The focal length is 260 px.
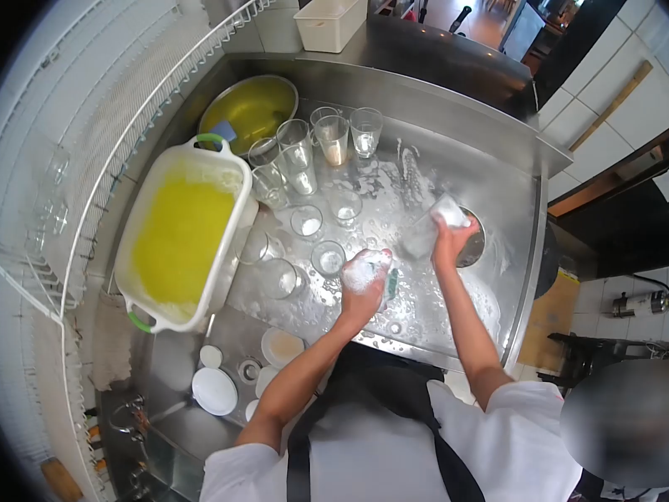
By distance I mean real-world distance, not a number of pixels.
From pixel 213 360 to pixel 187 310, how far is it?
594 mm

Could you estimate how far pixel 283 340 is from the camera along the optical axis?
36.89 inches

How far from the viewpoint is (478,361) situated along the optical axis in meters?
0.383

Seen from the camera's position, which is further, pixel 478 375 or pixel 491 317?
pixel 491 317

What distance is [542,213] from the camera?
61.2 centimetres

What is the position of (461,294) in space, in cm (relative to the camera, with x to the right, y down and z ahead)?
(24.3, 8.3, 44.7)

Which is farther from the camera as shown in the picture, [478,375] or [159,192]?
[159,192]

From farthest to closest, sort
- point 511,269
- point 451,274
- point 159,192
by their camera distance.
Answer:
point 511,269, point 159,192, point 451,274

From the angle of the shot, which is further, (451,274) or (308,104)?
(308,104)

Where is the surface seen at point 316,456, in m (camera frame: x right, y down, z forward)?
(-0.026, 0.220, 0.211)

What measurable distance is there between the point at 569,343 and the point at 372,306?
6.936 ft

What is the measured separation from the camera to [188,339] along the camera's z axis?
3.156ft

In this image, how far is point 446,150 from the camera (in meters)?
0.715

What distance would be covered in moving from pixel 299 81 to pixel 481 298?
1.016 meters

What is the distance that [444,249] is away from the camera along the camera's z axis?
46.6 cm

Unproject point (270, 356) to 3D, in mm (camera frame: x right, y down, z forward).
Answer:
(-266, 423, 958)

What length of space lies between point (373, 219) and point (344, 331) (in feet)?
1.284

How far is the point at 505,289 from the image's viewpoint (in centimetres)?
62.2

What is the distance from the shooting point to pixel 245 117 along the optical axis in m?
0.747

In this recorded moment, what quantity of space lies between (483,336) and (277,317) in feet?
1.651

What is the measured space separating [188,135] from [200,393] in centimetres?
107.7

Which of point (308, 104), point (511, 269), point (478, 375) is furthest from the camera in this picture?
point (308, 104)

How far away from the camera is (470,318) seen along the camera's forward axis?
1.394ft
